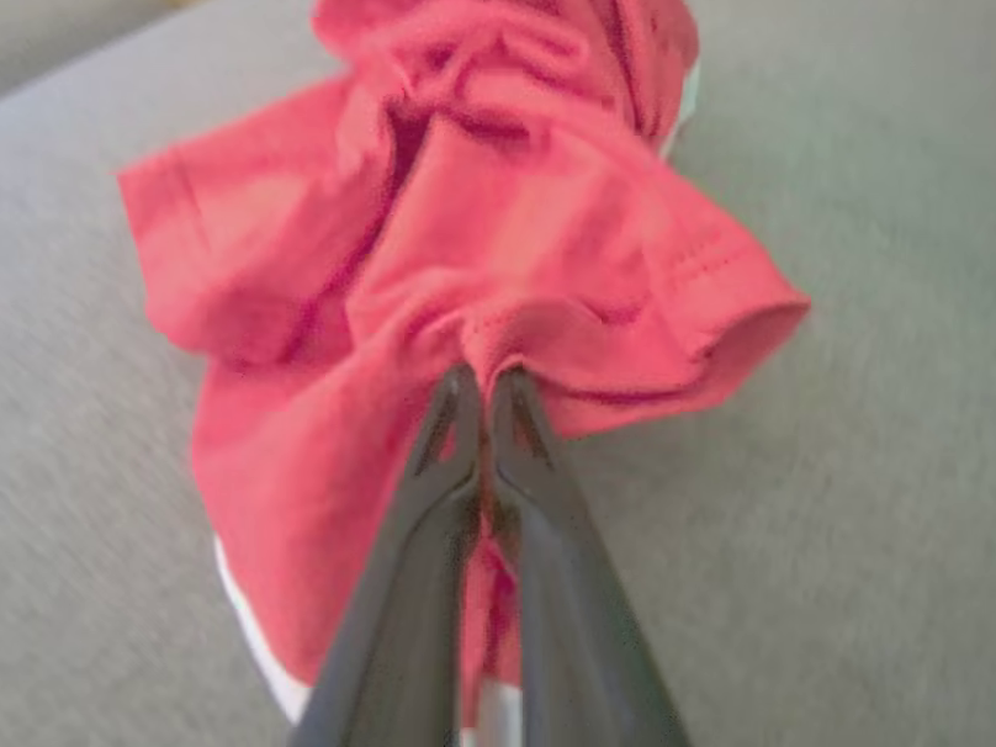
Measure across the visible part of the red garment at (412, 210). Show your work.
Physical size ≈ 15.8 cm
Opposite edges: (204, 354), (691, 20)
Size in pixels = √((691 − 204)² + (354 − 20)²) = 591 px
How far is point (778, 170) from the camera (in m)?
0.22
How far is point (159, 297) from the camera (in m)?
0.14
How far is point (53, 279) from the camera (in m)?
0.18
